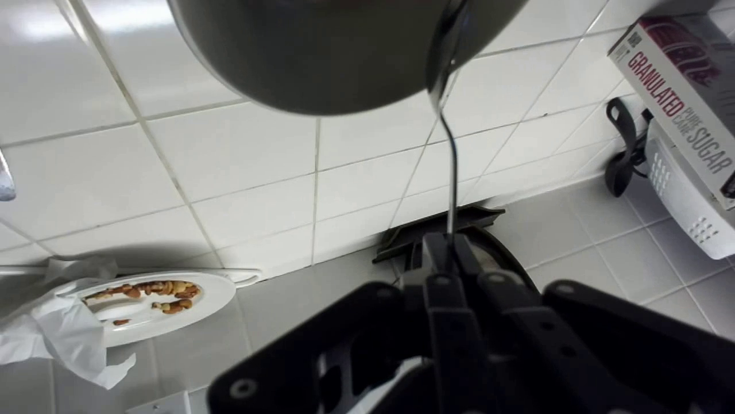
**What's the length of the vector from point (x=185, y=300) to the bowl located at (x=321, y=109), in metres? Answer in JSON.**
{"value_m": 0.376}

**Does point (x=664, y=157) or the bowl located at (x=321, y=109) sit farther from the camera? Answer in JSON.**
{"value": "point (x=664, y=157)"}

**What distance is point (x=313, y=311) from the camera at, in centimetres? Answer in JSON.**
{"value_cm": 57.9}

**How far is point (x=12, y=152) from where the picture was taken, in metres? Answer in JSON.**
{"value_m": 0.243}

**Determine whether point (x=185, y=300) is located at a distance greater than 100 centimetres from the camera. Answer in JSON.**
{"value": false}

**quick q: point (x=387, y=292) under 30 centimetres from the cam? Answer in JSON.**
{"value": true}

